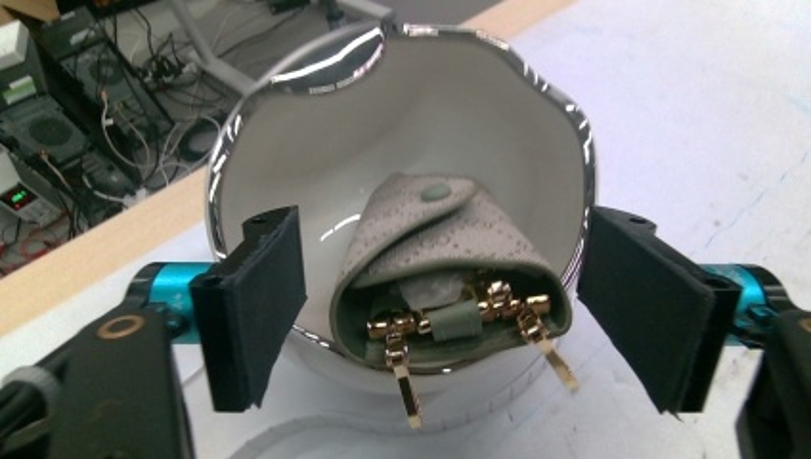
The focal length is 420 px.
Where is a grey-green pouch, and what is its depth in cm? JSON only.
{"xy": [437, 238], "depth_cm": 11.7}
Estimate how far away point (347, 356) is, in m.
0.112
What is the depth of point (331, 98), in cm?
15.5
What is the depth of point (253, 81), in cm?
140.4
